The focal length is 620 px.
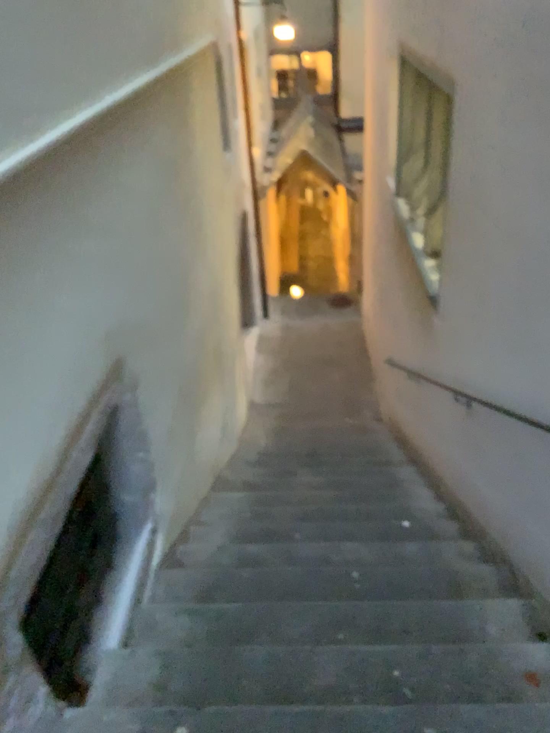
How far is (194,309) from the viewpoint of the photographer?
3.89 metres

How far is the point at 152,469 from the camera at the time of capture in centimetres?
286

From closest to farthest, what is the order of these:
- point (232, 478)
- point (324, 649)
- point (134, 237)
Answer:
point (324, 649) < point (134, 237) < point (232, 478)

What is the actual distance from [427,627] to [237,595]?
2.69ft

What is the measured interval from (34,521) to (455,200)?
283cm

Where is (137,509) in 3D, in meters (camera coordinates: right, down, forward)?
(-0.61, 0.68, 2.78)

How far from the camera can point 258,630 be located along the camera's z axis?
242cm

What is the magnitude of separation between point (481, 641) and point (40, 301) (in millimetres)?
1925

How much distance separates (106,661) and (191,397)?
1.78 meters

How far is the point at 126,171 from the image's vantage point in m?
2.56

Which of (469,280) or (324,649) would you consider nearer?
(324,649)

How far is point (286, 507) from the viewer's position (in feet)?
13.4

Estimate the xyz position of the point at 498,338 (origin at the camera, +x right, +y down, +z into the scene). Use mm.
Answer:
(1015, -93, 2793)

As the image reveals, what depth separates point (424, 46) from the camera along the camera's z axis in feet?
14.1

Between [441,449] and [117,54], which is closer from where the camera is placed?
[117,54]

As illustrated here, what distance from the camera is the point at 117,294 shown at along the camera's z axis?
2422mm

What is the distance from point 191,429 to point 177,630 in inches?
59.5

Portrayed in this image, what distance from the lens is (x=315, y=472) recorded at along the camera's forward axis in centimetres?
496

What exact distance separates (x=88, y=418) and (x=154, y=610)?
102 cm

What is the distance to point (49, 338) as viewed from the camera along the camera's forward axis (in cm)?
179

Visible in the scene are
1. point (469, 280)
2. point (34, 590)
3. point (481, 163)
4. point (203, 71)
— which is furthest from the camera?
point (203, 71)

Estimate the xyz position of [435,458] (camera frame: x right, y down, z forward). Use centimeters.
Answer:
(117, 72, 447)

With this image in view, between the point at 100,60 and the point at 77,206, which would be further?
the point at 100,60
